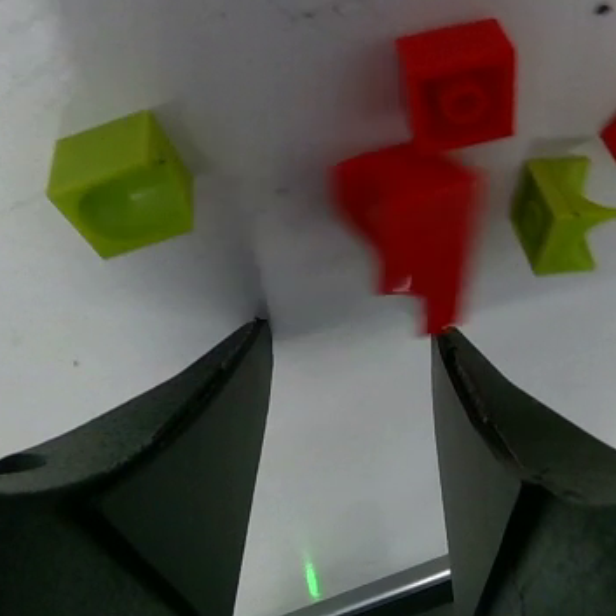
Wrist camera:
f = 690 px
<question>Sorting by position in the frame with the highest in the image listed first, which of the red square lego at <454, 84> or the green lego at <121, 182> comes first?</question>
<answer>The red square lego</answer>
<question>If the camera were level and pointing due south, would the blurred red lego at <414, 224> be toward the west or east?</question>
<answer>West</answer>
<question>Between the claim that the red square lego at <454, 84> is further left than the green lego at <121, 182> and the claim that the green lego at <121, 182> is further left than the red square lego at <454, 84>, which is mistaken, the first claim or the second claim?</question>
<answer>The first claim</answer>
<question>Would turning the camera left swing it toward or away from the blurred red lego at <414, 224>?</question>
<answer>Away from</answer>
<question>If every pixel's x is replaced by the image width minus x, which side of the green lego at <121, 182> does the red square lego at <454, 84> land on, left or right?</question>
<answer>Left</answer>
